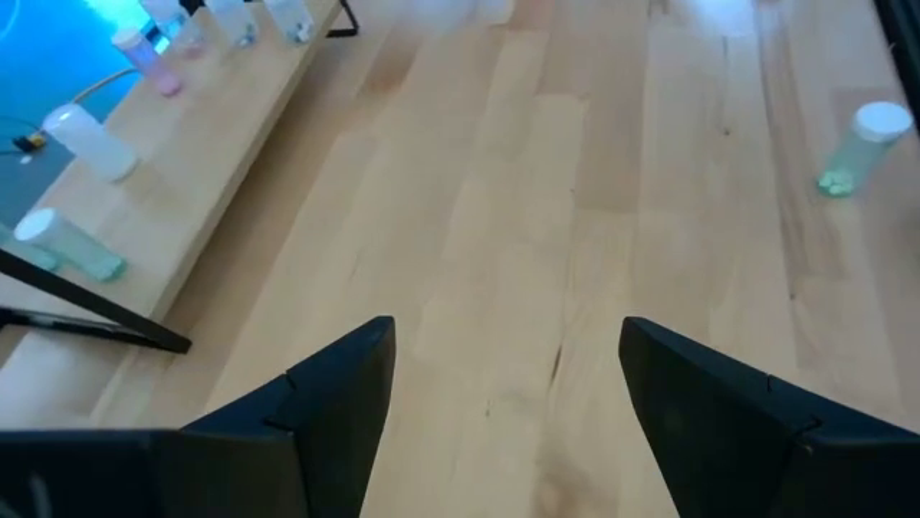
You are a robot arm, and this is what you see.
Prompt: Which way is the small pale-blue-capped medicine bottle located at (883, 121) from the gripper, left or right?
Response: From what I can see, right.

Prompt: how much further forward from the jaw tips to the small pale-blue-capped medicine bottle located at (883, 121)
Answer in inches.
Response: Looks like 7.5in.

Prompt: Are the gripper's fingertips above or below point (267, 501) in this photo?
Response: The gripper's fingertips appear above point (267, 501) in the photo.

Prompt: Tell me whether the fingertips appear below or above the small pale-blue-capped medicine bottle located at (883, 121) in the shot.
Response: In the shot, the fingertips are below the small pale-blue-capped medicine bottle located at (883, 121).

